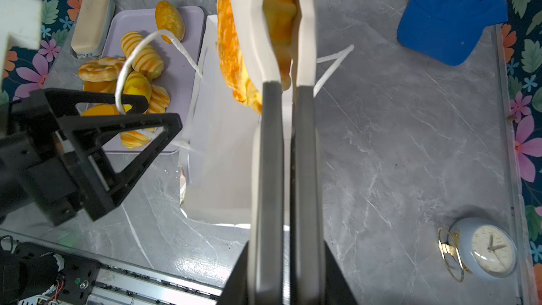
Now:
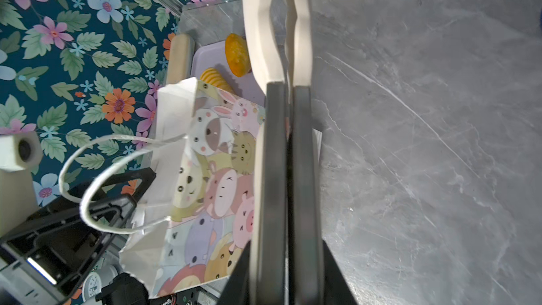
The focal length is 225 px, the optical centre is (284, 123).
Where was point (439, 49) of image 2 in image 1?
[340, 43]
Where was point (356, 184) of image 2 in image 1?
hidden
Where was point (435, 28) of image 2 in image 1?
[338, 29]
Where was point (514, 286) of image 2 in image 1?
[379, 203]
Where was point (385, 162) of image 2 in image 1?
hidden
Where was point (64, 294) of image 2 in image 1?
moved
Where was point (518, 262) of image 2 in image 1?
[382, 187]
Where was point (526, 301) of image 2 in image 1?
[385, 211]
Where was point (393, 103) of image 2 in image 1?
hidden
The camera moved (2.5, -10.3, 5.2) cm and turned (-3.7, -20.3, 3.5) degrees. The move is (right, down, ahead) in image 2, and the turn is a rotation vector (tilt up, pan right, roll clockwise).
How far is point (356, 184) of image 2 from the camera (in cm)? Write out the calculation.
Same point in image 1: hidden, so can't triangulate
Depth by eye ≈ 41.7 cm
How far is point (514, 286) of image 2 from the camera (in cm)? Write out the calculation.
Same point in image 1: (379, 203)
Lens distortion: small, but non-square pixels can throw off triangulation
Depth by eye ≈ 30.1 cm
